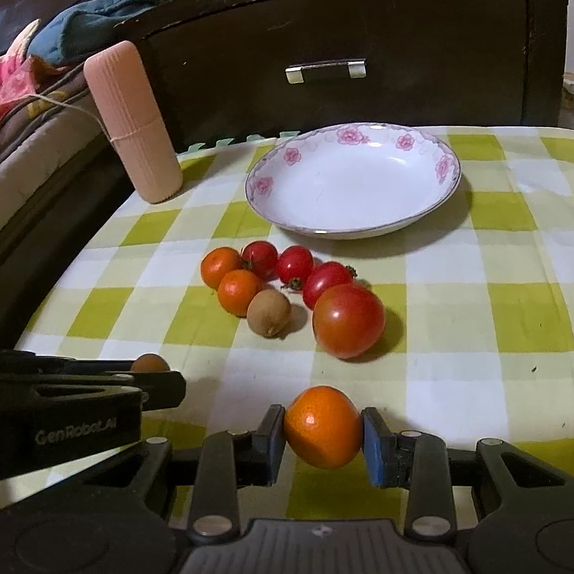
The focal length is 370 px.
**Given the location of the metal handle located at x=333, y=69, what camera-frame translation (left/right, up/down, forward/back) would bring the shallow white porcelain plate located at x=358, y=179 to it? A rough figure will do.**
1 in left, 6 in up and 0 in forward.

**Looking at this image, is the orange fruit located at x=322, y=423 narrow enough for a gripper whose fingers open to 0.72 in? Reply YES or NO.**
NO.

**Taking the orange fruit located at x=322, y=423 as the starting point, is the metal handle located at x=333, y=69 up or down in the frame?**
Up.

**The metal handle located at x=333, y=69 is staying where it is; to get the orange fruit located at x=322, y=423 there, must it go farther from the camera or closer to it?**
Farther.

